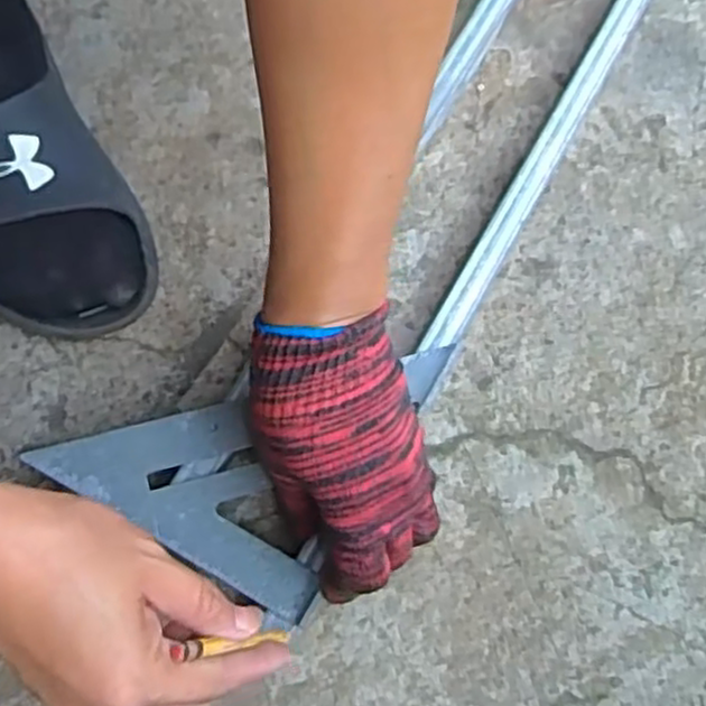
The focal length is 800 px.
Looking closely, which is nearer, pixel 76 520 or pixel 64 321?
pixel 76 520

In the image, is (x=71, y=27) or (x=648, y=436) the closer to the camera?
(x=648, y=436)

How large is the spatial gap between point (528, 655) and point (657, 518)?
10.9 centimetres

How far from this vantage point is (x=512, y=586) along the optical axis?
44.7 centimetres

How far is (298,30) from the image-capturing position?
0.950 feet

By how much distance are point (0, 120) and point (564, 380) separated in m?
0.361

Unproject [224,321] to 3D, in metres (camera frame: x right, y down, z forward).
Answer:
(-0.079, -0.020, 0.499)

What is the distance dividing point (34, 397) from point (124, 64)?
9.54 inches

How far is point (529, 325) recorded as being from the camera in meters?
0.497

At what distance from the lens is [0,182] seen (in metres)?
0.465

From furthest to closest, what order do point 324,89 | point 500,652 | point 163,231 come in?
point 163,231, point 500,652, point 324,89

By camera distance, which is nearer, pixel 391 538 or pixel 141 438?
pixel 391 538

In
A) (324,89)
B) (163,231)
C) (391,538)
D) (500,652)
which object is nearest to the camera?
(324,89)

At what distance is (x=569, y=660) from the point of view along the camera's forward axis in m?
0.434

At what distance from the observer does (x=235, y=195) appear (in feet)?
1.729

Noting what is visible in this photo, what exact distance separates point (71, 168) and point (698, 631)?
44.3 centimetres

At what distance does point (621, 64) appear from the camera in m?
0.558

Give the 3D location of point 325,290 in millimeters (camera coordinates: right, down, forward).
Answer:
(-12, -28, 355)

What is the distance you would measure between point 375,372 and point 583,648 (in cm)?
19.9

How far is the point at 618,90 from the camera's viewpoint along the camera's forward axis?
1.805 ft

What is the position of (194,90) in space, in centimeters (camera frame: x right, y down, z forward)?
(-10.9, -18.1, 55.3)

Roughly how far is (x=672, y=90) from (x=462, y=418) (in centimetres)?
28.4

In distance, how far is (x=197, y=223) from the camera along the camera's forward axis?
0.522m
